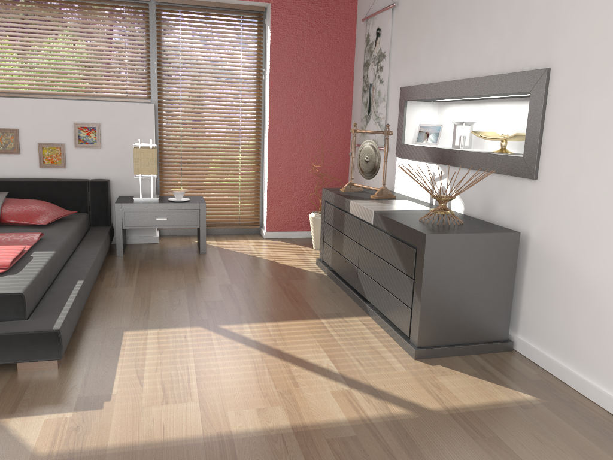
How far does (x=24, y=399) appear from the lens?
2052mm

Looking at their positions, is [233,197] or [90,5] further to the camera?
[233,197]

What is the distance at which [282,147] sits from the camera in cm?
492

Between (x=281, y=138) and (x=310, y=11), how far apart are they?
115cm

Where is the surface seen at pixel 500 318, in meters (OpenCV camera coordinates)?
(0.96, 0.44, 2.63)

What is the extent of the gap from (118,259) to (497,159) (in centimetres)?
286

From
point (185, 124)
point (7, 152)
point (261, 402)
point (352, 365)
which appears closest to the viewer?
point (261, 402)

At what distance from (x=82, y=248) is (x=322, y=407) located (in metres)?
2.32

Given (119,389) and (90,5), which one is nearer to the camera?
(119,389)

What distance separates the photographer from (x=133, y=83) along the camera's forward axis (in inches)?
183

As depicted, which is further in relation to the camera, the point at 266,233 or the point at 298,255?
the point at 266,233

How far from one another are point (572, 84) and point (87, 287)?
2.66 metres

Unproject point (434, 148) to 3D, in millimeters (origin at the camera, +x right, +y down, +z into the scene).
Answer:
(834, -527, 3448)

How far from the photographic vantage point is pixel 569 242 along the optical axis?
2.34m

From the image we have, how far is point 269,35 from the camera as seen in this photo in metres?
4.71

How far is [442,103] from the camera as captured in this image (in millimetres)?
3880

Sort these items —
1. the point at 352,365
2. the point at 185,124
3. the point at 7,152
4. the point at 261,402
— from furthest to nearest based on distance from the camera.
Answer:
the point at 185,124, the point at 7,152, the point at 352,365, the point at 261,402

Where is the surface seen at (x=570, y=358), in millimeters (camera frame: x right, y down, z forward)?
(1163, 566, 2341)

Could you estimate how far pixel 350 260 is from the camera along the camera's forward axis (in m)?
3.45

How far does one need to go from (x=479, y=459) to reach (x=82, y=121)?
153 inches

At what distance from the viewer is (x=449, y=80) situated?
3.30m

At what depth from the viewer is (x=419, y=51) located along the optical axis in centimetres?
368

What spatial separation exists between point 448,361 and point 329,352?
565mm
